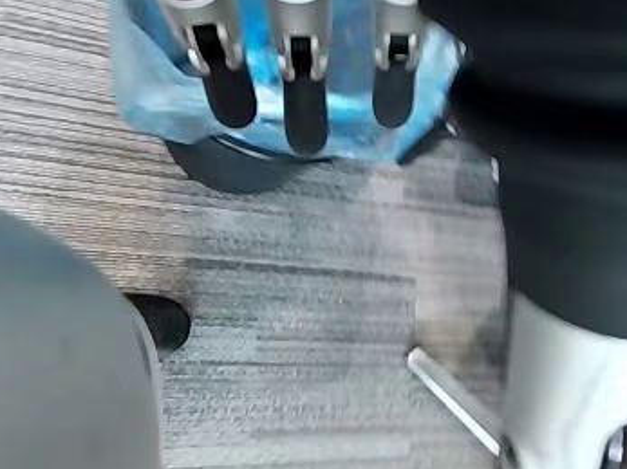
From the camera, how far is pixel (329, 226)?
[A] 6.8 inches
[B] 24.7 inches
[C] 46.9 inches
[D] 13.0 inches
B

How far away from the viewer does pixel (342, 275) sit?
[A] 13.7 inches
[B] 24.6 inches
B

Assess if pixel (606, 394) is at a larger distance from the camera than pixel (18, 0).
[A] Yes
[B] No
B

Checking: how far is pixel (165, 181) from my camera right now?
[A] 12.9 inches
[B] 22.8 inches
B

